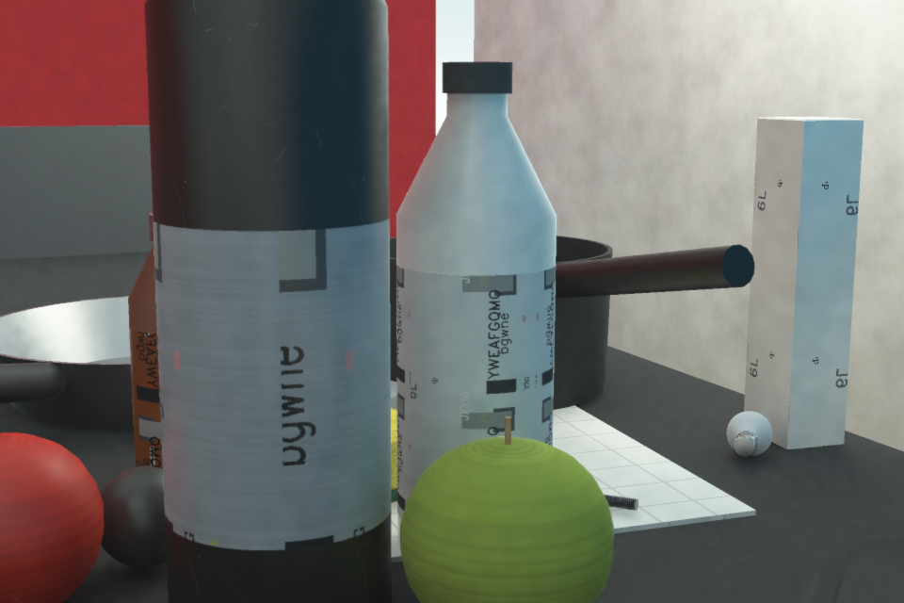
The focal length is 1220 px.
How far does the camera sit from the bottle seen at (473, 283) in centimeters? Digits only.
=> 50.1
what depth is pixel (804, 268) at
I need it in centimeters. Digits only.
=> 68.7
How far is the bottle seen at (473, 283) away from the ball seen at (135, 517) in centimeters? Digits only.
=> 17.0
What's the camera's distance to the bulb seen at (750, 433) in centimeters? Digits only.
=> 67.4
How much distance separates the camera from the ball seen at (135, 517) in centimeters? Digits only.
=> 50.4
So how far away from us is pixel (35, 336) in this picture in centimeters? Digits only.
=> 86.7
